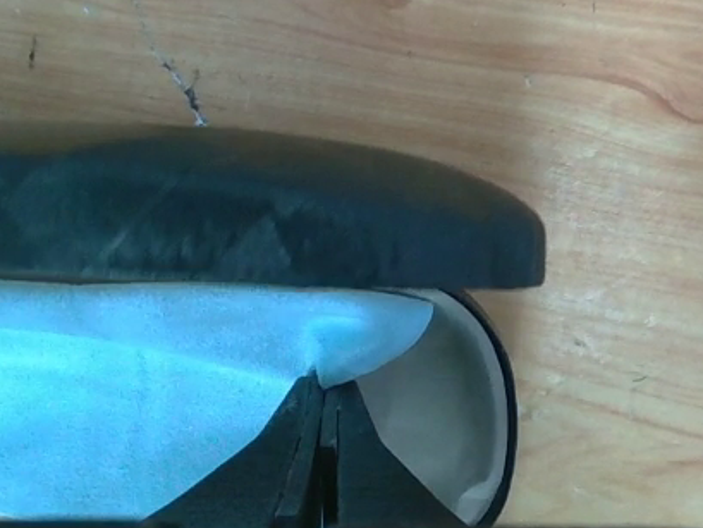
What depth would a depth sensor at the camera report for the spot at pixel (679, 394)? I need it in inches. Leave out the unit.
5.6
Determine the distance from the spot at pixel (42, 62) to the spot at pixel (564, 349). I need it in inches. Leave out the unit.
4.7
The spot at pixel (131, 31) — depth? I need it in inches. Leave out the unit.
5.8
